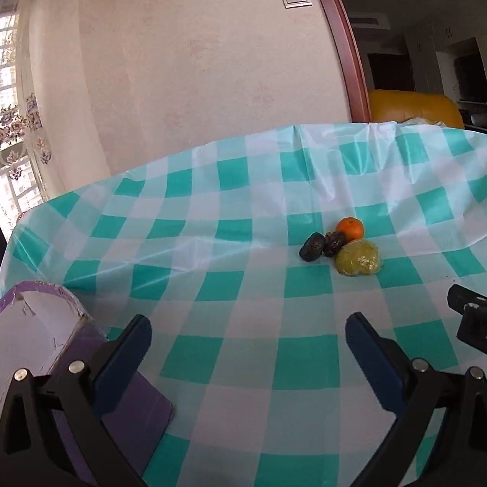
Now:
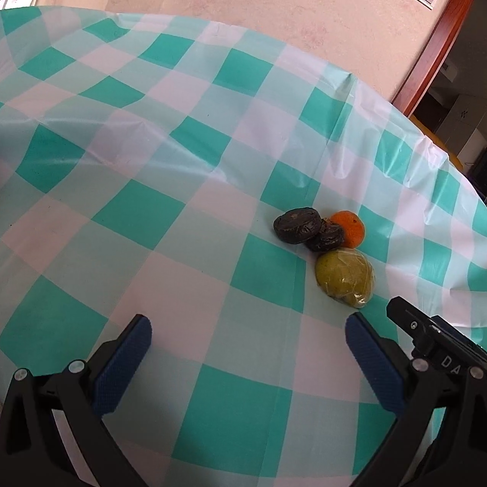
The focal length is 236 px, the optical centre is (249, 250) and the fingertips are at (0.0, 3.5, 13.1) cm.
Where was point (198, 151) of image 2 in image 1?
[237, 237]
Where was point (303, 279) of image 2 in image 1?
[329, 275]
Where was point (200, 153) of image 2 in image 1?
[238, 238]
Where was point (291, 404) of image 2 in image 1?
[338, 344]
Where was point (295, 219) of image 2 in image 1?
[308, 245]
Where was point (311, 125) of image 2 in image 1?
[293, 179]
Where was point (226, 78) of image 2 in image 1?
[226, 183]
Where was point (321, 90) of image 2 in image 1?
[284, 152]
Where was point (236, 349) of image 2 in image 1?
[297, 325]
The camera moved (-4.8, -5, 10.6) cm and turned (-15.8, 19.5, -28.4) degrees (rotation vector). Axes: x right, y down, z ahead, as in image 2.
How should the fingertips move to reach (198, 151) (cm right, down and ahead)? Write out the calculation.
In image 1: (237, 237)
Lens distortion: too large to triangulate
Estimated depth ≈ 21.3 cm
Right of the camera ≈ -5.0 cm
Down from the camera ≈ -9.7 cm
Offset = (right, down, depth) - fingertips = (-5.0, -9.7, 21.3) - (0.0, 3.5, 13.1) = (-5.0, -13.2, 8.2) cm
Would closing now pinch that exact spot? no
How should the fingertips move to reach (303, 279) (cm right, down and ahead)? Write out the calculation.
In image 1: (329, 275)
Lens distortion: small
With the camera's turn undone = (329, 275) rotated by (15.8, -19.5, 28.4) degrees = (244, 226)
Shift in x = 244 - 303 = -59 px
Pixels from centre = 244 - 249 = -5 px
Depth = (focal length · move right - pixels from centre · move ahead) / shift = (236 · (-4.8) - (-5) · 10.6) / (-59) = (-1132.8 - (-53)) / (-59) = -1079.8 / (-59) = 18.3 cm
Right of the camera = (x - centre x) · depth / focal length = (303 - 249) · 18.3 / 236 = 4.2 cm
Down from the camera = (y - centre y) · depth / focal length = (279 - 250) · 18.3 / 236 = 2.2 cm
Offset = (right, down, depth) - fingertips = (4.2, 2.2, 18.3) - (0.0, 3.5, 13.1) = (4.2, -1.3, 5.2) cm
Would closing now pinch that exact spot? no
